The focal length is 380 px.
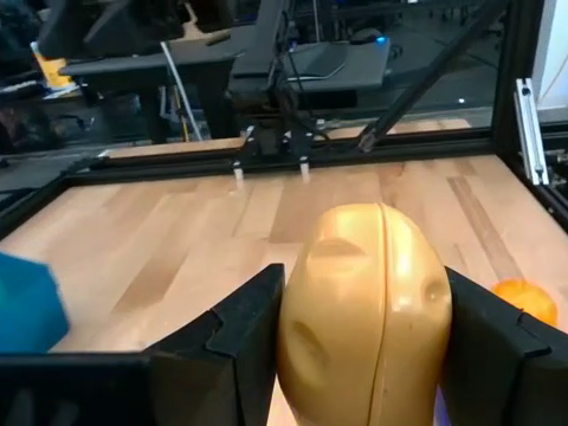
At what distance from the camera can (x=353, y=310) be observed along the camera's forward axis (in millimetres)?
70

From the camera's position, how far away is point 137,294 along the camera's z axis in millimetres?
412

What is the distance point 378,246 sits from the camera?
7.5 centimetres

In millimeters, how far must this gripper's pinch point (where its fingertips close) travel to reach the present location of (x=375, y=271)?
37

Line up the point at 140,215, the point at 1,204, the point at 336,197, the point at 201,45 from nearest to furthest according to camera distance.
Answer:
the point at 336,197 → the point at 140,215 → the point at 201,45 → the point at 1,204

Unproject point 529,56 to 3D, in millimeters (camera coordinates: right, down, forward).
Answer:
(332, -213, 488)

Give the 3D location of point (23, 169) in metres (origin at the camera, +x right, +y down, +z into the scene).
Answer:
(-2.185, -0.363, 3.421)

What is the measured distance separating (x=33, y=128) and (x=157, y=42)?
4.107m

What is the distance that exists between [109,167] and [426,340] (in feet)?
2.446

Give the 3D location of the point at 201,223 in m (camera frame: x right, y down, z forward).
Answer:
(-0.108, 0.013, 0.522)

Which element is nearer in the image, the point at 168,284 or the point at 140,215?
the point at 168,284

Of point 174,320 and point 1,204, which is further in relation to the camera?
point 1,204

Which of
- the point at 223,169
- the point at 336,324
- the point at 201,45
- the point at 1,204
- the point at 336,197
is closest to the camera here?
the point at 336,324

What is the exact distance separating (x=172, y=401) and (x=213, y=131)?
97.5cm

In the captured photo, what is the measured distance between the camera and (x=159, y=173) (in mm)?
674

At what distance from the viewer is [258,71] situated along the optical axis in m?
0.557

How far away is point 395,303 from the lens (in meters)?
0.068

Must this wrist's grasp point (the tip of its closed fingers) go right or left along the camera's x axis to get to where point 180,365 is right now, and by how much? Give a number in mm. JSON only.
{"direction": "left", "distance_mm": 32}

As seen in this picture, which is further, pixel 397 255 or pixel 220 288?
pixel 220 288

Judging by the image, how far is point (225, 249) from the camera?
0.459 metres

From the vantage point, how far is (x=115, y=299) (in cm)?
41.1

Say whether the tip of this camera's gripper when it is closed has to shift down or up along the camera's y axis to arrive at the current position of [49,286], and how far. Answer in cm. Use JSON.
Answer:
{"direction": "down", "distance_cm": 4.4}

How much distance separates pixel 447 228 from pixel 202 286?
0.278 m

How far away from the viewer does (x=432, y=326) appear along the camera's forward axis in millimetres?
70

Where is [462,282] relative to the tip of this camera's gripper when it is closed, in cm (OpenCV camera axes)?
(2.2, -0.4, -2.0)

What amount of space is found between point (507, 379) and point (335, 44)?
1.292m

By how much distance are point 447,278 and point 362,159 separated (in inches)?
21.12
